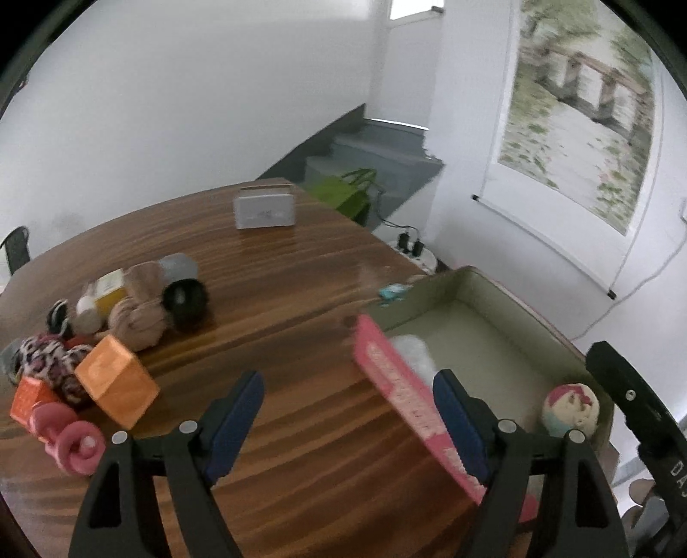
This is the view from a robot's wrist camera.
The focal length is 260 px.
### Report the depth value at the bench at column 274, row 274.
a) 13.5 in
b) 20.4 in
a

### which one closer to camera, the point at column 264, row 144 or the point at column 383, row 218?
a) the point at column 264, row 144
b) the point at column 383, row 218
b

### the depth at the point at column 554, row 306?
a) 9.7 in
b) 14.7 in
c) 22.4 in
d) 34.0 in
d

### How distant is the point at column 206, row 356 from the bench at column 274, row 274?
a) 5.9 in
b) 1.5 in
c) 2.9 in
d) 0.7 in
a

